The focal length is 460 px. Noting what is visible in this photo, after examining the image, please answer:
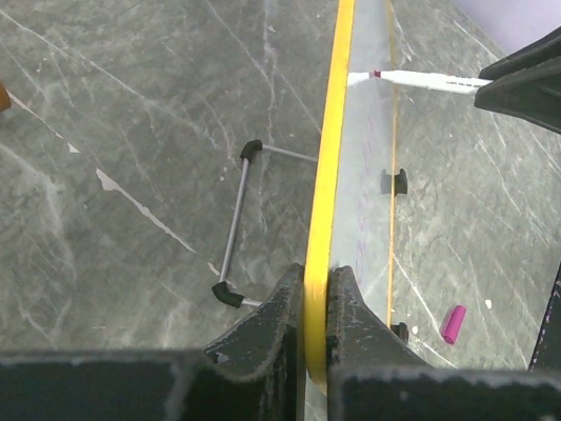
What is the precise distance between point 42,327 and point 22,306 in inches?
0.74

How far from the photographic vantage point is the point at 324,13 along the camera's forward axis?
0.56 metres

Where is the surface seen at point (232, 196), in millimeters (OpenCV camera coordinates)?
(-40, -12, 405)

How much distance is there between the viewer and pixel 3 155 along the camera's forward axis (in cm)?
35.6

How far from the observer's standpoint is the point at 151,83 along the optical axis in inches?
16.79

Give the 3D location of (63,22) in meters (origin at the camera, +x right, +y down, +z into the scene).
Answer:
(-0.185, -0.162, 0.422)

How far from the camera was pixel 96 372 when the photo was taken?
36 millimetres

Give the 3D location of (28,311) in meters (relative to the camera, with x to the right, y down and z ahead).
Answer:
(-0.162, 0.066, 0.317)

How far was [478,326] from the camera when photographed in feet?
1.45

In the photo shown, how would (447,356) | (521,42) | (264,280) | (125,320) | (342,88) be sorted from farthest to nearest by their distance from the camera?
(521,42)
(447,356)
(264,280)
(125,320)
(342,88)

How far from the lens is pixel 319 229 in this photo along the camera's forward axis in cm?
13.2

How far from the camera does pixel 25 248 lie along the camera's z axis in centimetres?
33.4

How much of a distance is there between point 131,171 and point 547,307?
0.47 metres

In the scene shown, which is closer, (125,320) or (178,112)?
(125,320)

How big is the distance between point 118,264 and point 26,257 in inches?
2.24

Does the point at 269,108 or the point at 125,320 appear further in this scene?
the point at 269,108

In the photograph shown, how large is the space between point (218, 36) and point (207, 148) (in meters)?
0.14

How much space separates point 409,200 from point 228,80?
0.737ft

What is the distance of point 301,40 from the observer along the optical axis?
0.53 metres

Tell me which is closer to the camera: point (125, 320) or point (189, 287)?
point (125, 320)

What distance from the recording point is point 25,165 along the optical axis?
14.08 inches

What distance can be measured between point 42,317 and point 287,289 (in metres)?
0.26

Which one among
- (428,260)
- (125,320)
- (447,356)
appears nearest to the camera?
(125,320)
